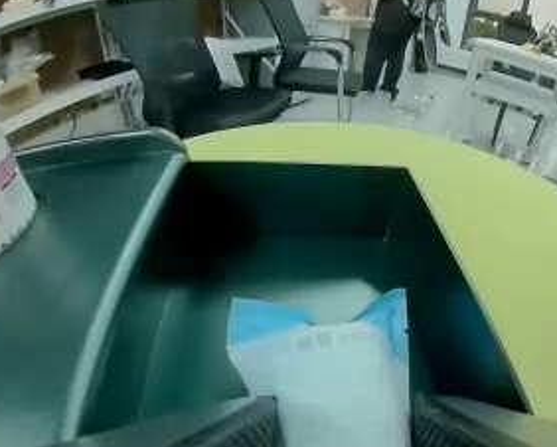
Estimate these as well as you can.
Q1. distance from camera to the surface at x=249, y=93? (Unit: centimetres)
A1. 153cm

Q2. distance from camera to the surface at x=409, y=68? (Unit: centimetres)
A2. 430cm

Q3. distance from camera to the surface at x=131, y=16? (Unit: centimetres)
A3. 125cm

Q4. distance from camera to the surface at x=516, y=101? (Unit: centimetres)
A4. 136cm

Q5. distance from camera to the surface at x=500, y=234? (Unit: centimetres)
A5. 22cm

Q6. distance from camera to the surface at x=89, y=84? (Unit: centimetres)
A6. 144cm

Q7. What's the distance from my viewpoint to the surface at x=180, y=125? (Unit: centimetres)
A7. 130cm

Q8. Can you estimate how far the surface at x=516, y=101 is from the surface at x=89, y=84? (Unit: centimetres)
A8. 232cm

